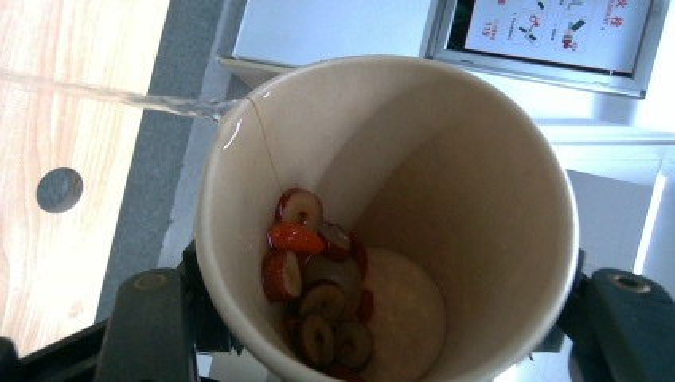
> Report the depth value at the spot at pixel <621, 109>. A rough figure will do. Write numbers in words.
One hundred thirty-three centimetres.
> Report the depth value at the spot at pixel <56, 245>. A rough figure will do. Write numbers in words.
Thirty-seven centimetres.
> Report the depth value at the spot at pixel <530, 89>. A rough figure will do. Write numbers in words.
One hundred thirty-six centimetres.
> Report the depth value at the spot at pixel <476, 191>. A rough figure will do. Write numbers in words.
Ten centimetres.
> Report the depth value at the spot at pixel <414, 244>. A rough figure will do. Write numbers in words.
Fifteen centimetres.
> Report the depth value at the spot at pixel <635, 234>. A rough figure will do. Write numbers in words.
One hundred forty-five centimetres.
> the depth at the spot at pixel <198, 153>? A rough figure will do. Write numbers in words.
One hundred sixty centimetres.
